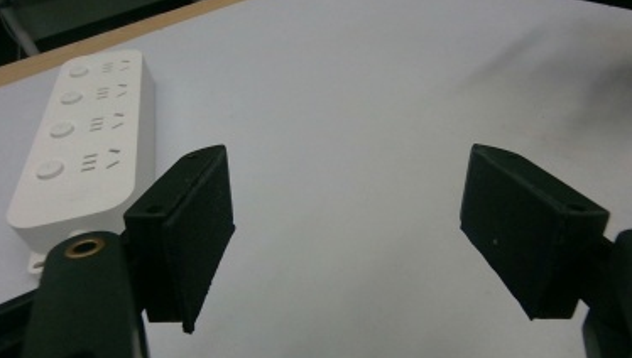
[request] What's the depth of the surface at [568, 2] in this frame in millimeters?
[reply] 465 millimetres
[request] delta depth the surface at [294, 46] vs the surface at [168, 90] in millimeters?
[reply] 55 millimetres
[request] The surface at [350, 61] vs the surface at [237, 277], which is nearer the lens?
[reply] the surface at [237, 277]
[request] distance from camera to the surface at [624, 184] in millimeters?
[reply] 237 millimetres
[request] Please tell me the depth of the surface at [602, 299] as seen from the camera. Answer in millimeters.
[reply] 69 millimetres
[request] Distance of the surface at [237, 277] relative to the surface at [602, 299] in millimeters?
[reply] 168 millimetres
